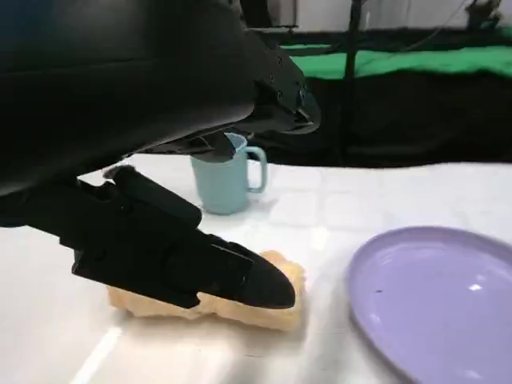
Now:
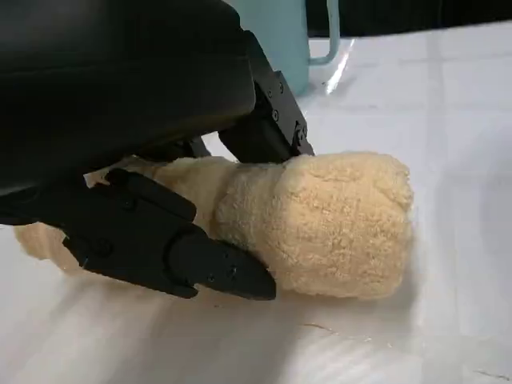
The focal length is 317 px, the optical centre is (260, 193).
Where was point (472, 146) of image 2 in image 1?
[336, 254]
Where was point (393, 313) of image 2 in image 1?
[291, 345]
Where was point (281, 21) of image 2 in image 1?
[232, 171]
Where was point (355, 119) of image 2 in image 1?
[275, 232]
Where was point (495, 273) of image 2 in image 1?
[337, 323]
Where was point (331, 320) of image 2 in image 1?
[262, 351]
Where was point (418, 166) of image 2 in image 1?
[308, 265]
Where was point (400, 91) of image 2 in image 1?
[302, 213]
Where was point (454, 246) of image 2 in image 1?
[321, 311]
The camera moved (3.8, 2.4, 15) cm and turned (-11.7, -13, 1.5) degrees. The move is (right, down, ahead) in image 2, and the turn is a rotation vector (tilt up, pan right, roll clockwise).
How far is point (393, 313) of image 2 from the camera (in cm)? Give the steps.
Same point in image 1: (291, 345)
Lens distortion: small
With the camera's turn undone = (291, 345) rotated by (11.7, 13, -1.5) degrees = (365, 275)
Shift in y = 275 - 313 = -38 px
Pixels from centre = 275 - 193 = 82 px
Depth = (focal length * move down - pixels from centre * move ahead) / shift = (317 * 2.4 - 82 * 15) / (-38) = (760.8 - 1230) / (-38) = -469.2 / (-38) = 12.3 cm
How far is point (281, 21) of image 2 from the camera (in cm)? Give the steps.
Same point in image 1: (232, 171)
Lens distortion: small
With the camera's turn undone = (232, 171) rotated by (11.7, 13, -1.5) degrees = (303, 103)
Shift in y = 103 - 21 = 82 px
Pixels from centre = 103 - 193 = -90 px
Depth = (focal length * move down - pixels from centre * move ahead) / shift = (317 * 2.4 - (-90) * 15) / 82 = (760.8 - (-1350)) / 82 = 2110.8 / 82 = 25.7 cm
